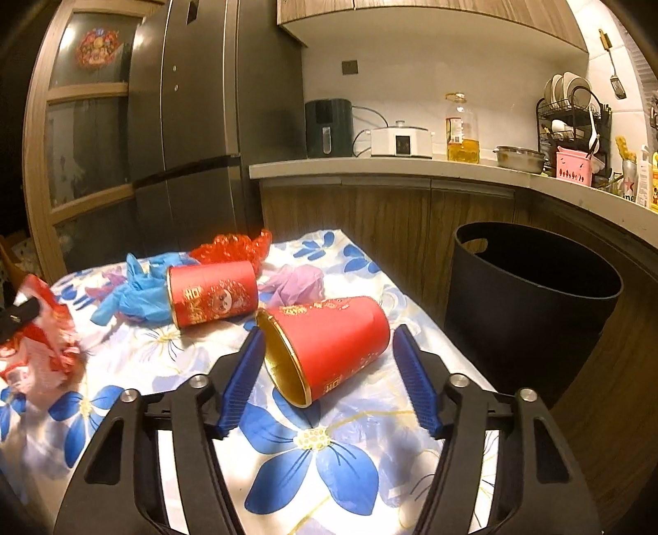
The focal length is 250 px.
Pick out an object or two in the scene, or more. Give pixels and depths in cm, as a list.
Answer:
- tipped red cup [329, 348]: 14.7 cm

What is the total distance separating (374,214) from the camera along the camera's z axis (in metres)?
0.816

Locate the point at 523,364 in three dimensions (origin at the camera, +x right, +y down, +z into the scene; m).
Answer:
(0.171, 0.083, 0.161)

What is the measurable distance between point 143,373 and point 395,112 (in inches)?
54.78

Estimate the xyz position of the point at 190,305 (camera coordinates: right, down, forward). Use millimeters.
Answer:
(-116, 31, 193)

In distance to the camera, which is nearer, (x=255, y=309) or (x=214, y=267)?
(x=214, y=267)

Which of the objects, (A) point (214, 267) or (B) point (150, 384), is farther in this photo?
(A) point (214, 267)

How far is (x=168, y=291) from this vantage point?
18.3 centimetres

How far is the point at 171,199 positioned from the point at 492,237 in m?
1.099

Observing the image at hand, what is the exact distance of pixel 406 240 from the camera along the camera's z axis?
816 mm

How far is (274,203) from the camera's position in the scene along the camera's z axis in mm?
915

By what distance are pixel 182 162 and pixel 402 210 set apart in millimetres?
832

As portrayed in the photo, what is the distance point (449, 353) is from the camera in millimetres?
192

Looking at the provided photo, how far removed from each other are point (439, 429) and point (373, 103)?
1.407m

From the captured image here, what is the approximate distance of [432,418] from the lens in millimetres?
64

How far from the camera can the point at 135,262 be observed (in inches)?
10.62

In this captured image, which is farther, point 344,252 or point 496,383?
point 344,252

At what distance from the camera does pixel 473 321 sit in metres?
0.207
